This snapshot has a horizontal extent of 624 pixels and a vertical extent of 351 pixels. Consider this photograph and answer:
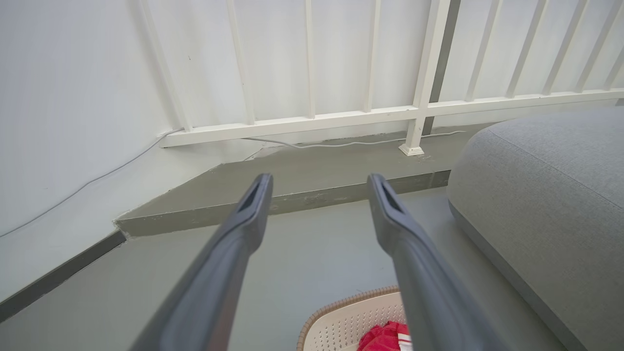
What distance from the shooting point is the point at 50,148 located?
0.51m

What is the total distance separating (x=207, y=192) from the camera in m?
0.77

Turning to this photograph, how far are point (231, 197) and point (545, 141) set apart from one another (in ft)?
2.59

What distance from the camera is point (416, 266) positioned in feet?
0.23

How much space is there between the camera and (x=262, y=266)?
62.4cm

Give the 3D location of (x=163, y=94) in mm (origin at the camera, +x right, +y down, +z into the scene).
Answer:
(-425, -209, 670)

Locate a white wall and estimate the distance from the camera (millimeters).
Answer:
(73,122), 528 millimeters

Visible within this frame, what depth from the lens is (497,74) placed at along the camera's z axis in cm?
92.3

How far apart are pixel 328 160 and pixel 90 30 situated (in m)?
0.75

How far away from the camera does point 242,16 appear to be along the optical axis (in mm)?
778

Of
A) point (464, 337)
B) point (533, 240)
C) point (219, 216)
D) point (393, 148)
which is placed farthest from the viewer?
point (393, 148)

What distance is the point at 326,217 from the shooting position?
0.76 metres

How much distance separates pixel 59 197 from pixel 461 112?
4.123 ft

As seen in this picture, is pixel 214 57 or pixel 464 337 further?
pixel 214 57

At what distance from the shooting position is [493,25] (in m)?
0.73

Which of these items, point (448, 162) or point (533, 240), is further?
point (448, 162)

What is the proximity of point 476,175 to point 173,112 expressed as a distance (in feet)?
2.74

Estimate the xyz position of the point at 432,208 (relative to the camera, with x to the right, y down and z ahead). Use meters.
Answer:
(0.396, 0.134, 0.772)
